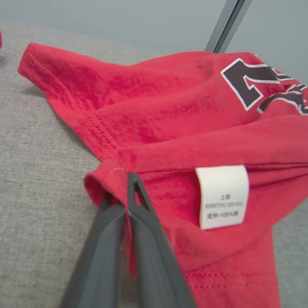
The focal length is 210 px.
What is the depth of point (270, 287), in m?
0.098
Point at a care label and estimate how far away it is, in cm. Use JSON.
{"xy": [223, 197], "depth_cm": 10.6}
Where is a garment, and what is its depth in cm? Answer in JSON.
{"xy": [165, 107], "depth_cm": 14.7}
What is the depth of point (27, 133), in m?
0.135
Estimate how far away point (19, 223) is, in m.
0.100
